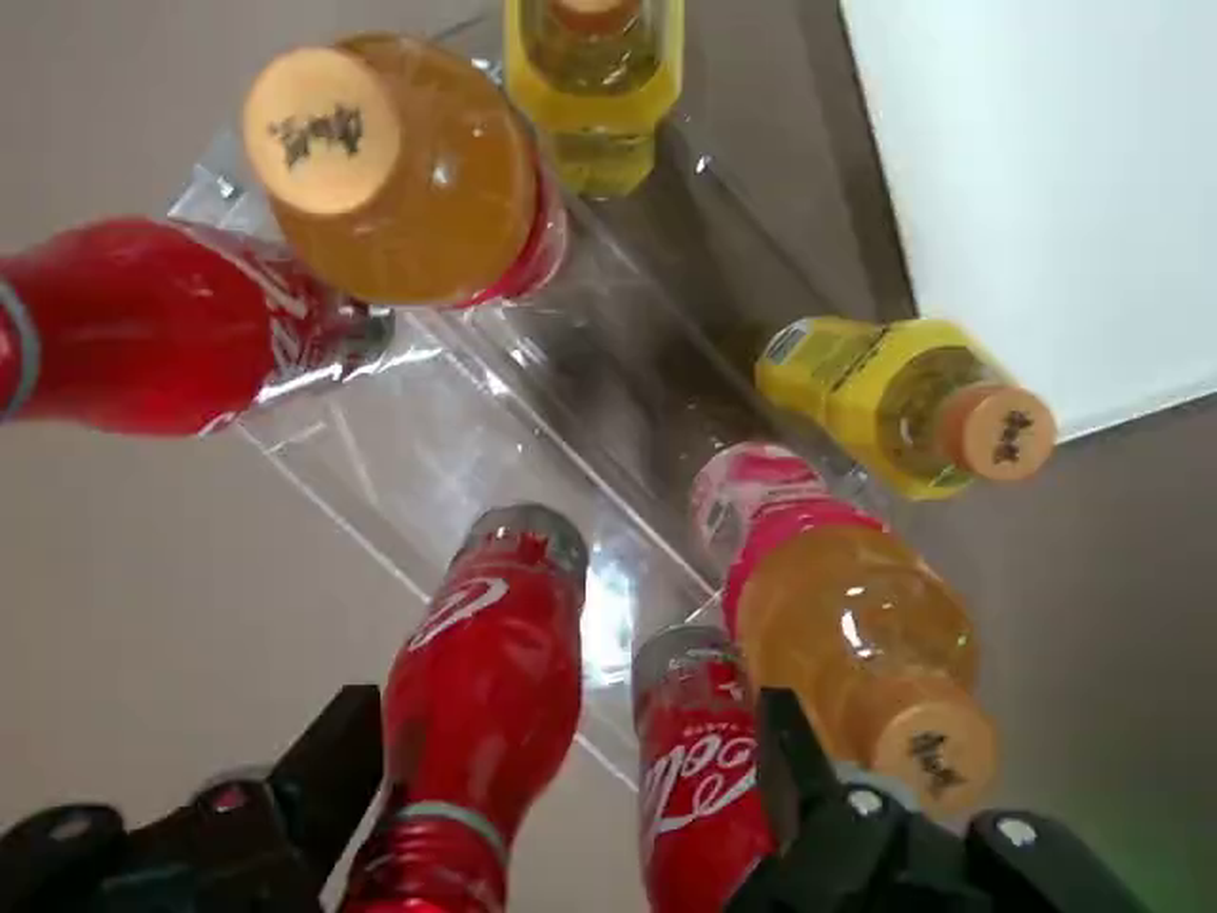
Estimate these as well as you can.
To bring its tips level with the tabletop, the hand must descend 29.3 centimetres.
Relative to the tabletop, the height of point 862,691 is 27.4 centimetres.
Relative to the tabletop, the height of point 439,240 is 26.1 centimetres.
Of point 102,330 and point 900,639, point 900,639 is lower.
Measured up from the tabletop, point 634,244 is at 0.0 centimetres.
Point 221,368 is 27.2 centimetres above the tabletop.
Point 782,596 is 23.0 centimetres above the tabletop.
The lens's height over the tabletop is 43.5 centimetres.
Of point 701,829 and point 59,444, point 59,444 is lower.
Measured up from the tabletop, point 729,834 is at 26.8 centimetres.
